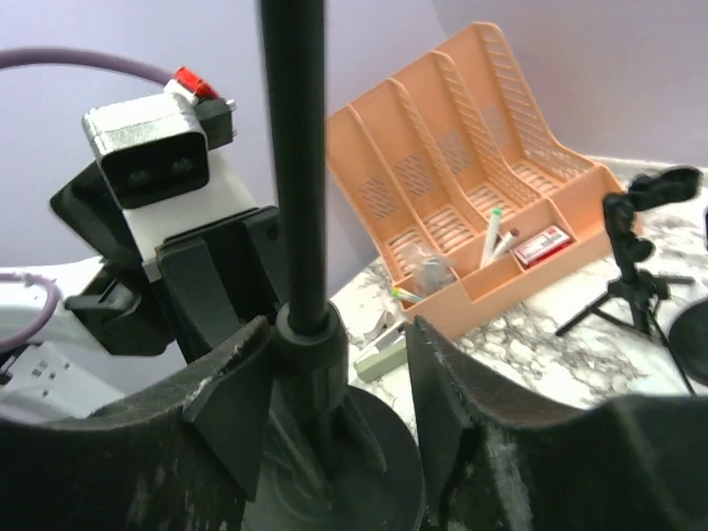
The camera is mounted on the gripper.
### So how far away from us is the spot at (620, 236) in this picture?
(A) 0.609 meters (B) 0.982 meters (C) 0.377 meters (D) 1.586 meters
C

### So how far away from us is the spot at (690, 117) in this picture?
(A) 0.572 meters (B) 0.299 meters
A

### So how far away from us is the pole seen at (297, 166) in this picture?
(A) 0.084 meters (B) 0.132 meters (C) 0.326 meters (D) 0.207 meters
A

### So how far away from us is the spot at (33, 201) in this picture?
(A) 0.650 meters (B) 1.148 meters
A

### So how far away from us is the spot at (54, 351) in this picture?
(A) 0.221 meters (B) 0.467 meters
B

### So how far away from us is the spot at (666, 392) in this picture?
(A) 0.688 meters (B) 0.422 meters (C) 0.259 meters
B

